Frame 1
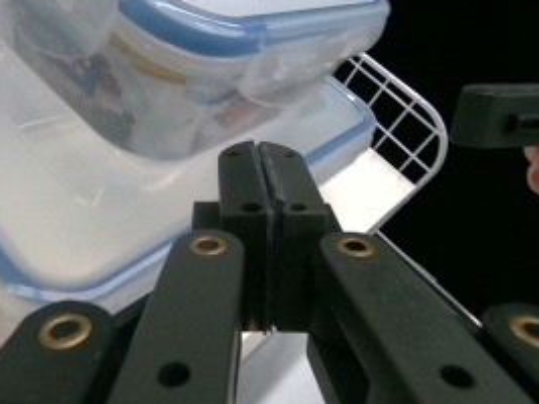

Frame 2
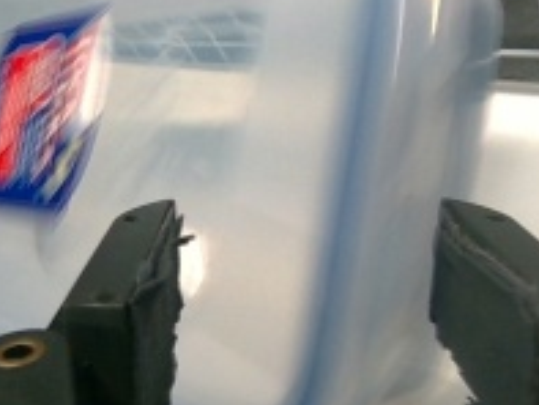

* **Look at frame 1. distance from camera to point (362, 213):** 28.4 centimeters
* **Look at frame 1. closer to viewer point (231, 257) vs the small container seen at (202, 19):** Point (231, 257)
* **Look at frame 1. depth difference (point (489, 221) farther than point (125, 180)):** 97.0 centimeters
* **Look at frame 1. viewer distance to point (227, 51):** 9.7 centimeters
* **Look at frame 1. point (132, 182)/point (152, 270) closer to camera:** Point (152, 270)
